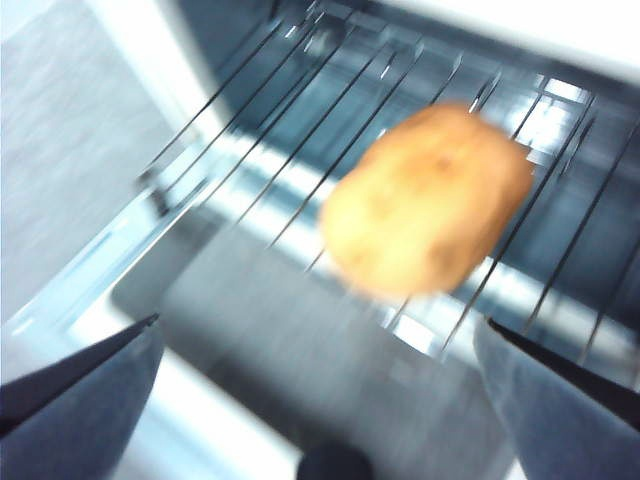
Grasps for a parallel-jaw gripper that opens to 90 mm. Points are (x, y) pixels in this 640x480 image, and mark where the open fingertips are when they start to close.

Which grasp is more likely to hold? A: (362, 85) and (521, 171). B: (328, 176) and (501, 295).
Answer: B

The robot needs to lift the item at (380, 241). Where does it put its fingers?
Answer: [[340, 166], [515, 274]]

